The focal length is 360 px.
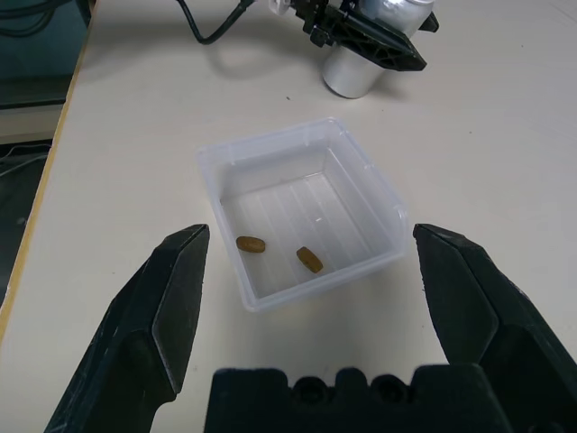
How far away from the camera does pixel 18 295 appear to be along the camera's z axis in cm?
21.7

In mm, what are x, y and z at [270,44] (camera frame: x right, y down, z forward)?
(-12, -211, 436)

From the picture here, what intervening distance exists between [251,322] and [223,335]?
1.8 centimetres

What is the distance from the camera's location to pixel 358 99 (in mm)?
366

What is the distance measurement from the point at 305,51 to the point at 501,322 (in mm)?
417

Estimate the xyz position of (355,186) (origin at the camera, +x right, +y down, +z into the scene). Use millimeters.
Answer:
(58, -22, 269)

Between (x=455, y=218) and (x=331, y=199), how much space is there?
9.6 centimetres

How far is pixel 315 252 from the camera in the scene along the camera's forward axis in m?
0.243

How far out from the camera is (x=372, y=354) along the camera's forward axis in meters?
0.204

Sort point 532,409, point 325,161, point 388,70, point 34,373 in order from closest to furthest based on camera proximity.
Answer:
1. point 532,409
2. point 34,373
3. point 325,161
4. point 388,70

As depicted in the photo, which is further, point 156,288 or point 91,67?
point 91,67

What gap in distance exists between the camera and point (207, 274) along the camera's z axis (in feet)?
0.768

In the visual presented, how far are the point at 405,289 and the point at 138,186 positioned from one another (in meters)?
0.213

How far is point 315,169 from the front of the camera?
0.294 m

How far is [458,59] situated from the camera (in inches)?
17.02

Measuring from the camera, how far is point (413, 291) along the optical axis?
0.230 m

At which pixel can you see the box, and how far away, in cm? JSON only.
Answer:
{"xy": [306, 212], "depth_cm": 26.7}

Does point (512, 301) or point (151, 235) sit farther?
point (151, 235)
